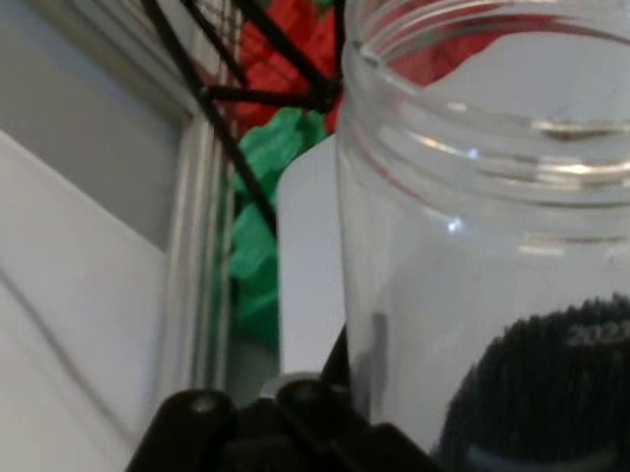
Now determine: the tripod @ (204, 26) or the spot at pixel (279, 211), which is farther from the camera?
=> the tripod @ (204, 26)
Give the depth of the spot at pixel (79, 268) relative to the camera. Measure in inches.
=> 35.3 inches
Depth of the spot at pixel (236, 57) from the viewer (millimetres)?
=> 1316 millimetres
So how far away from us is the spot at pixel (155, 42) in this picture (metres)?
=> 1.160 metres
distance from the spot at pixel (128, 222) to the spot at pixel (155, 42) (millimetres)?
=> 293 millimetres
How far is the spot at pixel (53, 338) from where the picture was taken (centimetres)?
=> 81.8 centimetres
